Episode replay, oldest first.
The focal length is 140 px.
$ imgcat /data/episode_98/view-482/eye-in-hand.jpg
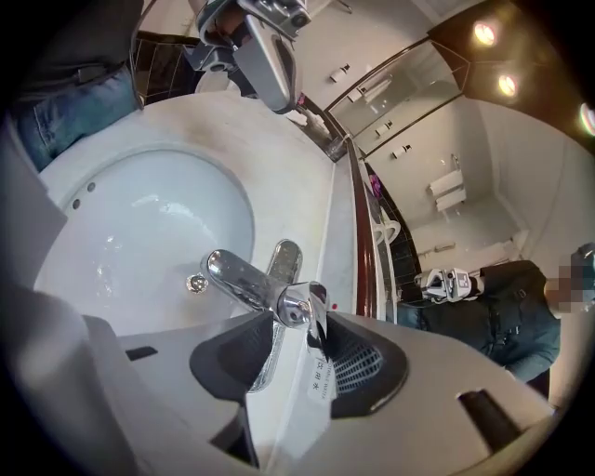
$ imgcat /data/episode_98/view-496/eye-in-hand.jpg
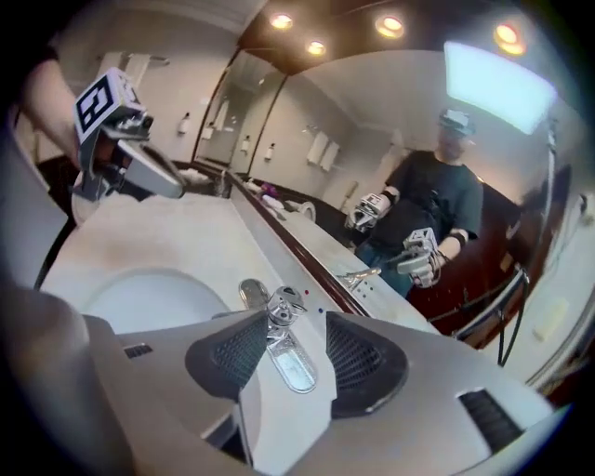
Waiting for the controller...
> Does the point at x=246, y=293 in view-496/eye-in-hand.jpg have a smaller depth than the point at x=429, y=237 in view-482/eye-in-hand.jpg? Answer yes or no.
yes
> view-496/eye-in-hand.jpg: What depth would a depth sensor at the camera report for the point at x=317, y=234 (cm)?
88.3 cm
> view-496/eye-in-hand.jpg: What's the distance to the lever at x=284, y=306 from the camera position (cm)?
19.5 cm
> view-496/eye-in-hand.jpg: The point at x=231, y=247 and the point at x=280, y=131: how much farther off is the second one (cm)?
76.3 cm
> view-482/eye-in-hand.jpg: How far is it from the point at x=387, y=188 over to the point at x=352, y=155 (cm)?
95.2 cm
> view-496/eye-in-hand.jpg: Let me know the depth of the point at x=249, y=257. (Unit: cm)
41.7 cm
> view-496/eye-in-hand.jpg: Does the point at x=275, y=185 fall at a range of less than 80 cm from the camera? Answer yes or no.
no
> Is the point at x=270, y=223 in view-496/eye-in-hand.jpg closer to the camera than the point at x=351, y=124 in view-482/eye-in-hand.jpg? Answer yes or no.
yes
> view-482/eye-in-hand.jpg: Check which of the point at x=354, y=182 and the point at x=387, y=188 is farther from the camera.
the point at x=387, y=188
